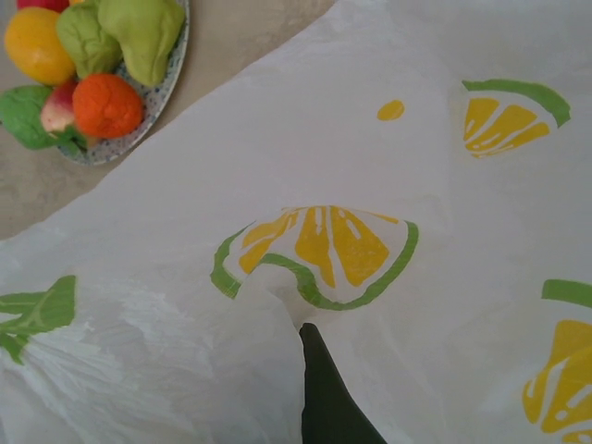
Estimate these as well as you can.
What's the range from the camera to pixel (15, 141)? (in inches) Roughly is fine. 20 inches.
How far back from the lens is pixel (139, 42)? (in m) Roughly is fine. 0.33 metres.
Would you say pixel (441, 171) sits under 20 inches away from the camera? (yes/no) Yes.
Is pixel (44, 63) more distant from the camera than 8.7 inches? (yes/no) Yes.
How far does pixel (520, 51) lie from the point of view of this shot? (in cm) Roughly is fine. 23 centimetres.
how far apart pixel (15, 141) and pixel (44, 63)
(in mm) 199 millimetres.
